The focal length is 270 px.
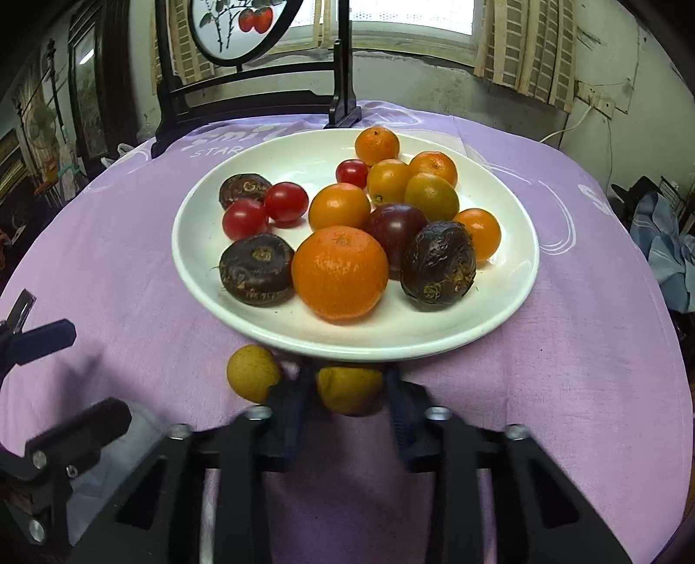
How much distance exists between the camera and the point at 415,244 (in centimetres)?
12.1

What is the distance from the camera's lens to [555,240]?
0.180m

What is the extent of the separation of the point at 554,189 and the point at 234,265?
0.344m

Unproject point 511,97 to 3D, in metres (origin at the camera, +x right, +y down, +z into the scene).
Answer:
(0.560, -0.684, 0.601)

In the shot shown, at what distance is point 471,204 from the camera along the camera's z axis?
0.656 feet

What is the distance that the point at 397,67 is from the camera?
2.155 feet

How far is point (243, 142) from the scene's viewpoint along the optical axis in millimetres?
293

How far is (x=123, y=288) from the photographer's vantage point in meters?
0.153

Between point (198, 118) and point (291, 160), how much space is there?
1.021 ft

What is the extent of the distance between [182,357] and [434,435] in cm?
13.0

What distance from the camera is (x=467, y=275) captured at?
0.125 m

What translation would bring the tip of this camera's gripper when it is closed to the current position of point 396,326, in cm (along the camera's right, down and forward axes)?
(2.2, -2.1, 0.3)

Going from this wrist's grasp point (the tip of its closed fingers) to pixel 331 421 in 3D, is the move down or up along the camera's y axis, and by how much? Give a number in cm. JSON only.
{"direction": "down", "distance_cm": 2.0}

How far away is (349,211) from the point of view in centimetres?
14.7

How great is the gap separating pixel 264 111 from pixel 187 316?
0.357m

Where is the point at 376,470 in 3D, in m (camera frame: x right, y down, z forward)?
(0.012, 0.075, 0.096)

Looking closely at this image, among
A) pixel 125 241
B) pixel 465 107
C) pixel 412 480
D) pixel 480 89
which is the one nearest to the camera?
pixel 412 480

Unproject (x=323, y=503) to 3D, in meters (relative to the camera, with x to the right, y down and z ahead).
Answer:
(-0.011, 0.087, 0.087)

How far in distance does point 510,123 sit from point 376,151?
0.867 meters

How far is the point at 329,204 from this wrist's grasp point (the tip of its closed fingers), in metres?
0.092

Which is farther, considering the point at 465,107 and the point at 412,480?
the point at 465,107

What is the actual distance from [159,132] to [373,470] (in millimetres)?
571

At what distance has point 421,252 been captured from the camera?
0.386ft

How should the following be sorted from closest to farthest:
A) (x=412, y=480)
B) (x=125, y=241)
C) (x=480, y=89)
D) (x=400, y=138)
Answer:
(x=412, y=480) < (x=125, y=241) < (x=400, y=138) < (x=480, y=89)

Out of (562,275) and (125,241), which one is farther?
(125,241)

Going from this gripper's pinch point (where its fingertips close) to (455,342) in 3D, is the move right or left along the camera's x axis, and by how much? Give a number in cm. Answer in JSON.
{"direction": "right", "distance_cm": 4.0}

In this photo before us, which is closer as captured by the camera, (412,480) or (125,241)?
(412,480)
